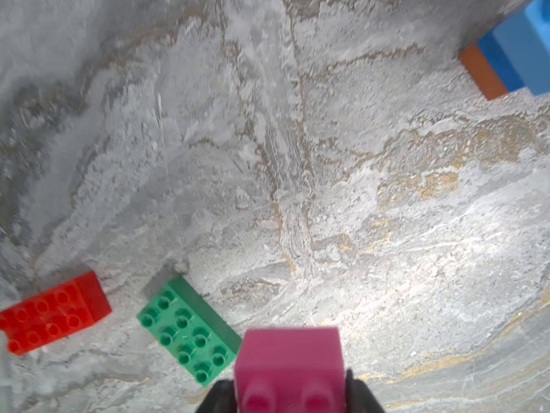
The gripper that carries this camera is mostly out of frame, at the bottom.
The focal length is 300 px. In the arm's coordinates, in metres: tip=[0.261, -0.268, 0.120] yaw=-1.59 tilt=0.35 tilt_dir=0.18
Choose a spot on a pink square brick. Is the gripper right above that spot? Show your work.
Pink square brick: at (290, 378)
Where the gripper would land: (291, 398)
Offset right in the image ≈ 0.000 m
Offset up in the image ≈ 0.012 m
Image right, in the arm's axes = (cos(yaw), sin(yaw)) = (cos(-1.59), sin(-1.59)) = (-0.019, -1.000)
Image up, in the arm's axes = (-sin(yaw), cos(yaw)) = (1.000, -0.019)
Move = offset right * image right + offset up * image up = 0.000 * (-0.019, -1.000) + 0.012 * (1.000, -0.019) = (0.012, 0.000) m
Target = tip + move = (0.261, -0.268) + (0.012, 0.000) = (0.273, -0.268) m
Length of the move = sqrt(0.012^2 + 0.000^2) = 0.012 m
Lined up (within 0.02 m)? 0.012 < 0.02, so yes
